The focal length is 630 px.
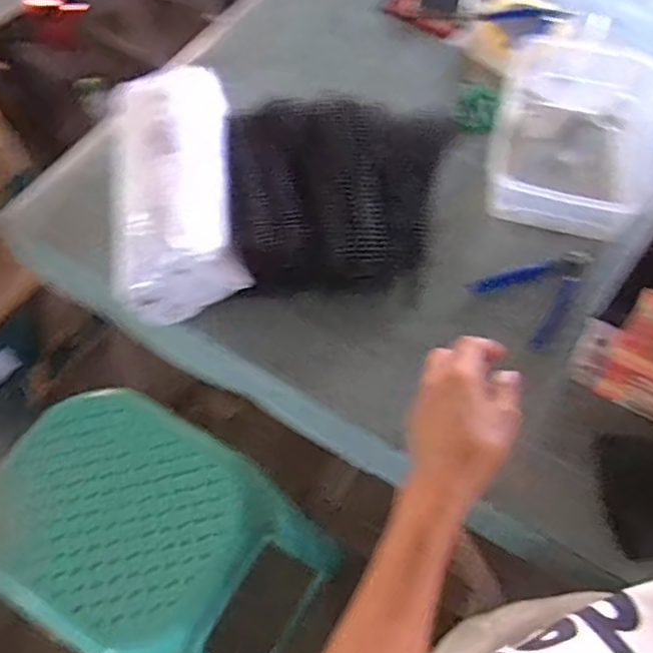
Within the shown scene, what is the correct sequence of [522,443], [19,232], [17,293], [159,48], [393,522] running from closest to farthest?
[393,522], [522,443], [19,232], [17,293], [159,48]

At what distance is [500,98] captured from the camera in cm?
75.3

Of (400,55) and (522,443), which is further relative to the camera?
(400,55)

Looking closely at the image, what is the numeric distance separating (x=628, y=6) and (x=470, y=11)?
0.715ft

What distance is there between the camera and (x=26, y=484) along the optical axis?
793 millimetres

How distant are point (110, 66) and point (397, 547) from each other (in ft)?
6.601

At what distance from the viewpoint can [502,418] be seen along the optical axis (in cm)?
40.6

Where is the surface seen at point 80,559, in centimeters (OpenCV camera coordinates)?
(-28.9, 27.4, 74.8)

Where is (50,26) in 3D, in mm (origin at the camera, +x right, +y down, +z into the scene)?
(-784, -853, 1824)

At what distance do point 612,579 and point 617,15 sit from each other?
2.421 ft

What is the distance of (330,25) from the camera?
2.752 ft

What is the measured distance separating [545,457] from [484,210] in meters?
0.268

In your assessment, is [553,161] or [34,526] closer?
[553,161]

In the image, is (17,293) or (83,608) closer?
(83,608)

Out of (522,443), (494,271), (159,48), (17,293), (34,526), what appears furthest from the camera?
(159,48)

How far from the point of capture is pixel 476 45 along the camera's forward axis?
814 millimetres

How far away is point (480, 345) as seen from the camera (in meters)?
0.452

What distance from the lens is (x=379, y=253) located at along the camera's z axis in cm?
61.6

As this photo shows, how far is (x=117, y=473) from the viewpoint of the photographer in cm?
79.5

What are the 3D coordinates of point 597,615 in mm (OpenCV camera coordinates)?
(128, 136, 291)

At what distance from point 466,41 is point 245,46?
0.290 meters

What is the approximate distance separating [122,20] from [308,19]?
4.281 ft

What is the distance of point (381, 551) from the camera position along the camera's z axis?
1.177 feet
